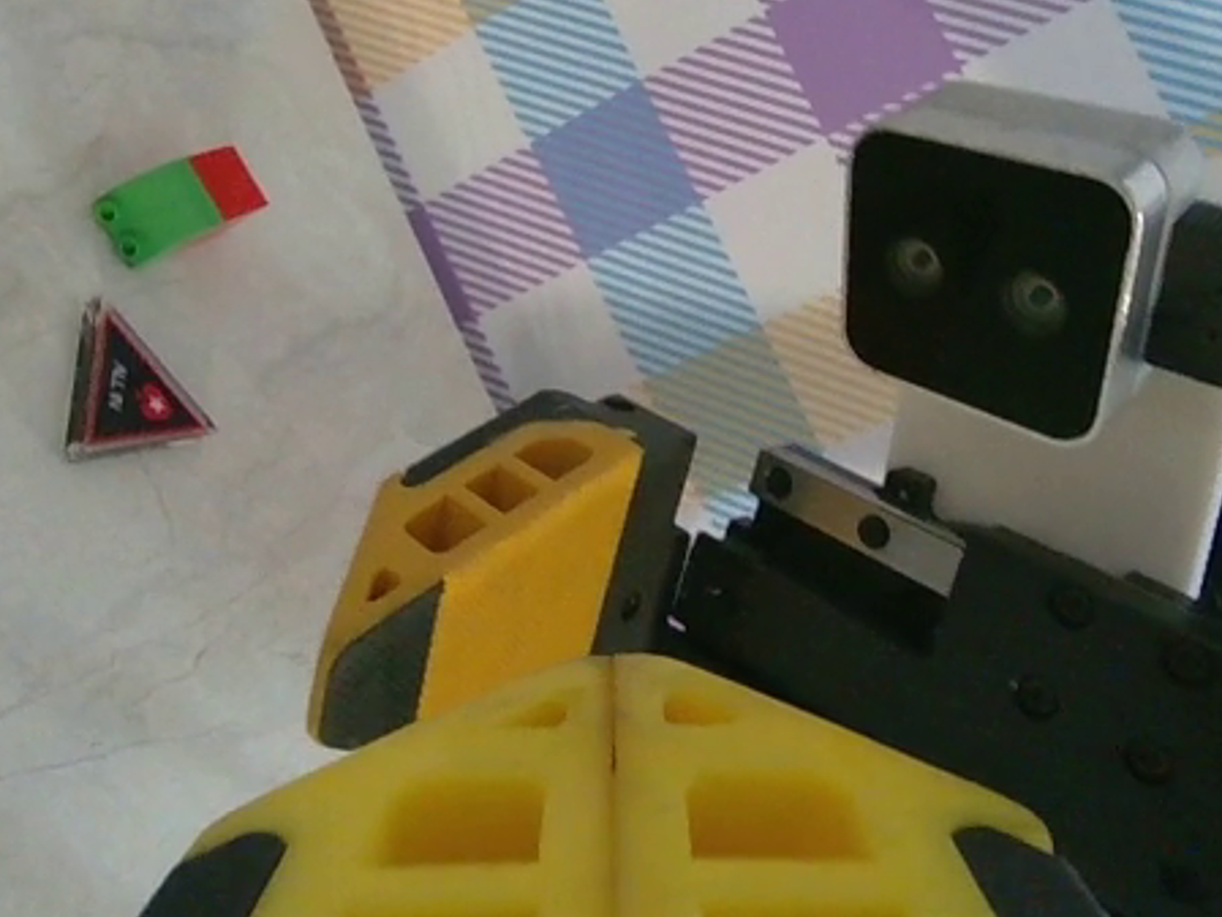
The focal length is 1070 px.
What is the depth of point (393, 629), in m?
0.139
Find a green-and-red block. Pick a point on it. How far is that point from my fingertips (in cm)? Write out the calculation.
Where the fingertips would meet: at (611, 718), depth ≈ 9.3 cm
Green-and-red block: at (172, 202), depth ≈ 43.9 cm
Forward = object depth − fingertip depth = 43.9 − 9.3 = 34.6 cm
Right of the fingertips ≈ -17.8 cm
Down from the fingertips ≈ -8.1 cm
Straight-line distance = √(forward² + right² + down²) = √(34.6² + (-17.8)² + (-8.1)²) = 39.7 cm
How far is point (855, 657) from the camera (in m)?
0.173
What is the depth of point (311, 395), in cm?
51.2
